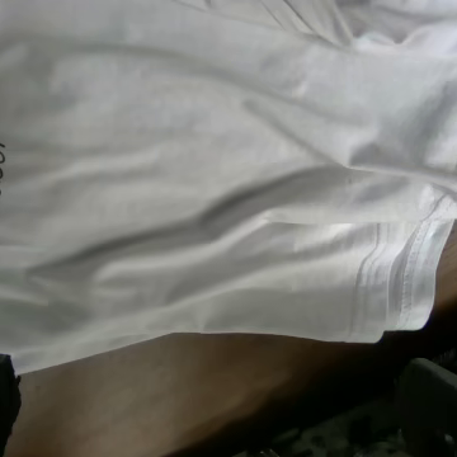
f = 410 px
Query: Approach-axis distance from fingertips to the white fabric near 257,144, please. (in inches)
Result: 6.3
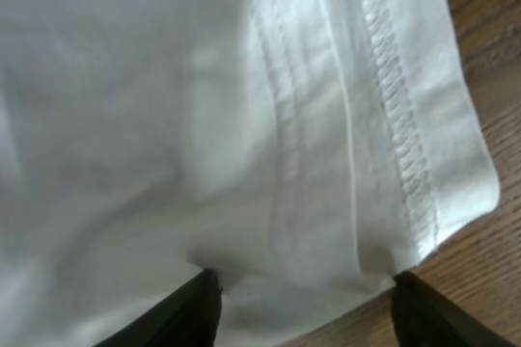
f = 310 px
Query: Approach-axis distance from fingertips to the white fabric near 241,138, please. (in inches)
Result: 0.4
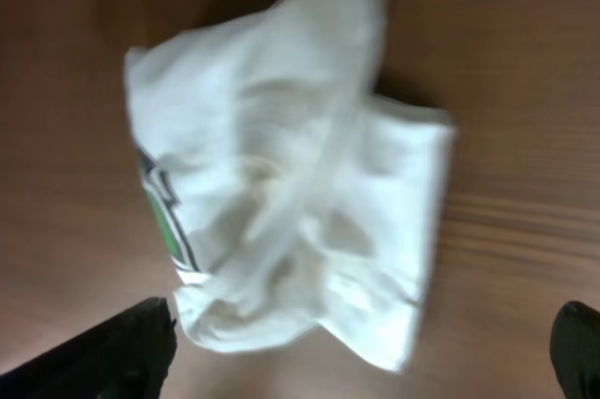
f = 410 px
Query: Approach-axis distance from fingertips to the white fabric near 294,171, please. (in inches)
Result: 5.5
